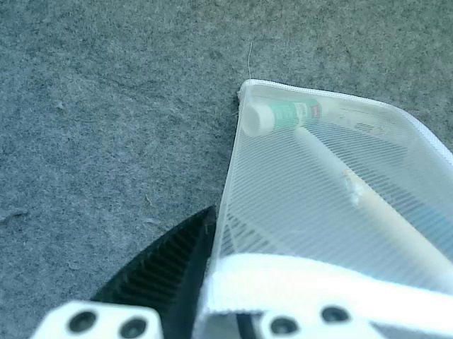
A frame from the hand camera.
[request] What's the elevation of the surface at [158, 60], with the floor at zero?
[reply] It's 0.0 centimetres up.
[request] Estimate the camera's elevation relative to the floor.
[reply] It's 26.3 centimetres up.
